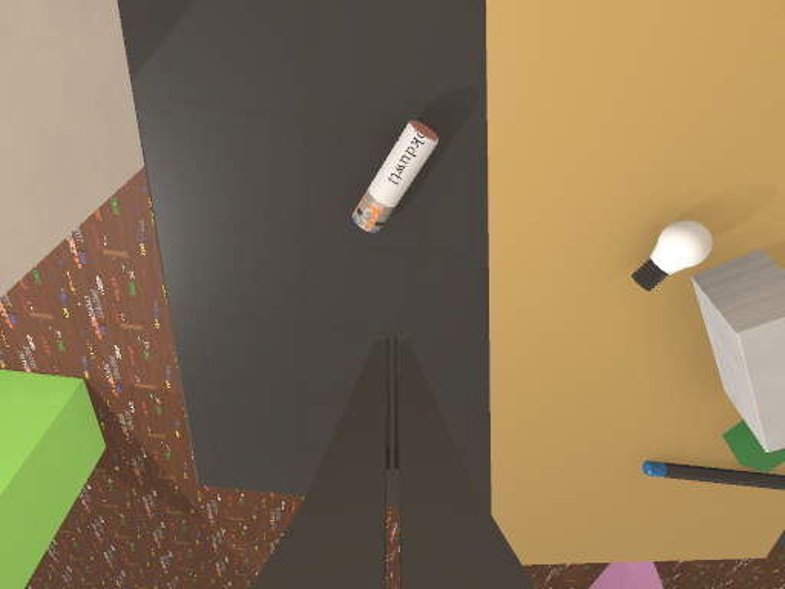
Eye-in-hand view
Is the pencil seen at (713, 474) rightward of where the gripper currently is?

yes

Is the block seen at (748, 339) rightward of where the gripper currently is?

yes

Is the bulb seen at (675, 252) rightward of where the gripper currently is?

yes

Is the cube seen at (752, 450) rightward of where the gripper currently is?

yes

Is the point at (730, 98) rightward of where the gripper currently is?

yes

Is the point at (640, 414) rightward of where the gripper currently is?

yes

